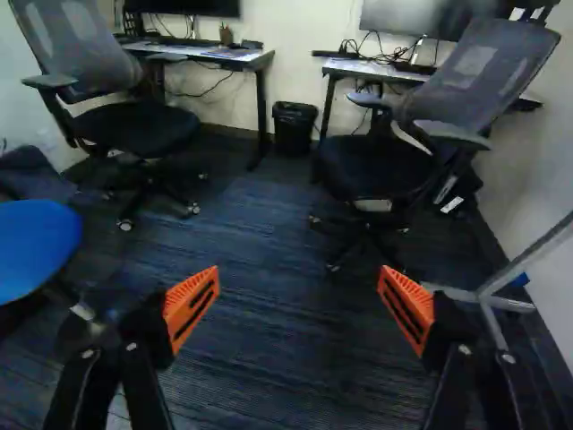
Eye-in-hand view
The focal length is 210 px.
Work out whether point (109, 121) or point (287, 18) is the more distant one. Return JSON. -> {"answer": "point (287, 18)"}
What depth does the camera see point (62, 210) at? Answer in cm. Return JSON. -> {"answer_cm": 54.7}
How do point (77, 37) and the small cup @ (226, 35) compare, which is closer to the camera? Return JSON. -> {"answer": "point (77, 37)"}
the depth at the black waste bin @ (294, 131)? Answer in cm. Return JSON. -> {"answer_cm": 181.5}
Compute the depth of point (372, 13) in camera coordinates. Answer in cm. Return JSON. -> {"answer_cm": 128.2}
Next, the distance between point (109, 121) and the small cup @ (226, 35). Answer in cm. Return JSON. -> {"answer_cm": 113.3}
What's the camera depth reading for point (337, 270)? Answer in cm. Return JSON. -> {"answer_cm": 113.7}
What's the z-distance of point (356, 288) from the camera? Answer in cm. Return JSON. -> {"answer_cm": 107.2}
